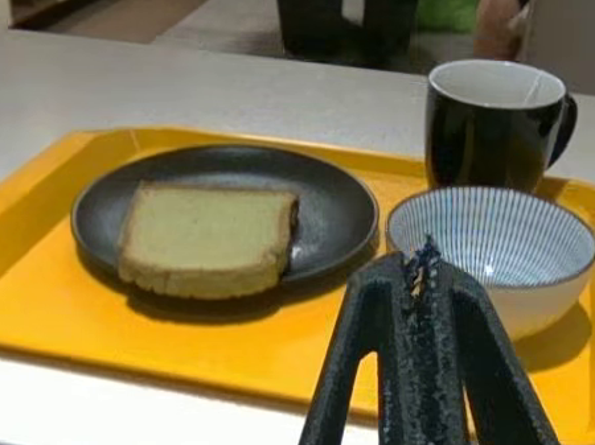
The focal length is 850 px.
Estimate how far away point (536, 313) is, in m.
0.434
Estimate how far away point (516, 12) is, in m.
2.321
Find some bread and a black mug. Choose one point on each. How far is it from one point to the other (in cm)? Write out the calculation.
Bread: at (204, 237), depth ≈ 52.8 cm
Black mug: at (499, 104), depth ≈ 57.3 cm
Gap in the image plane ≈ 21.4 cm
Depth gap = 57.3 - 52.8 = 4.5 cm
Straight-line distance = √(gap in the image plane² + depth gap²) = √(21.4² + 4.5²) = 21.9 cm
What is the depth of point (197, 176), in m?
0.625
